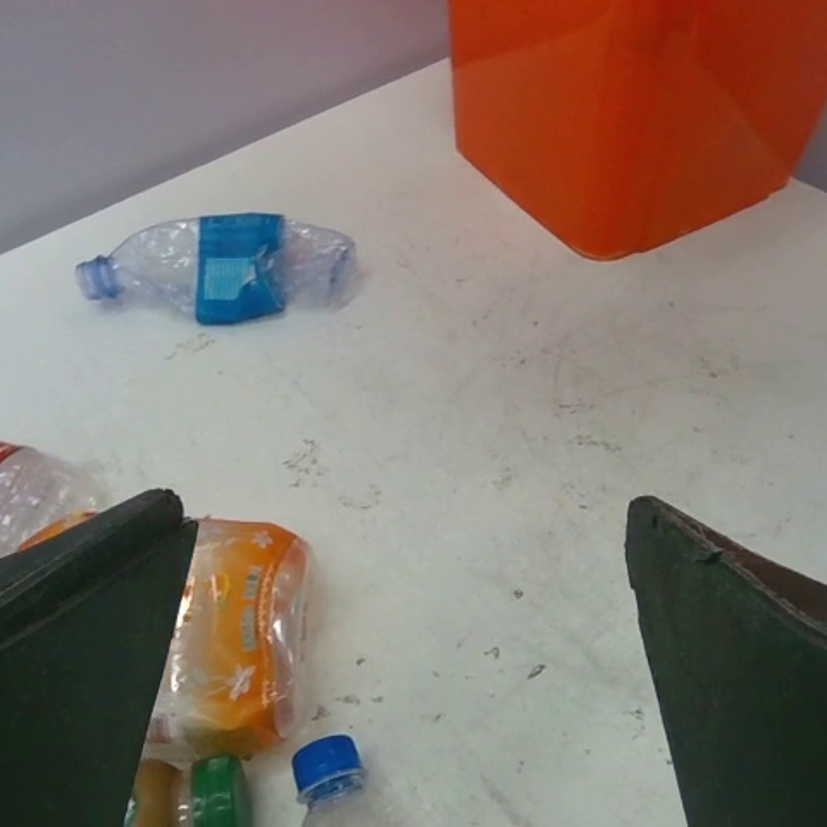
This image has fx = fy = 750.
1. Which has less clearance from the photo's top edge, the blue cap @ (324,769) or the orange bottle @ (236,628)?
the orange bottle
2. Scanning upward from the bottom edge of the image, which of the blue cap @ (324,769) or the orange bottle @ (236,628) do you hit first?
the blue cap
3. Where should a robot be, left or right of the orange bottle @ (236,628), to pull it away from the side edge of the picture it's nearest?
right
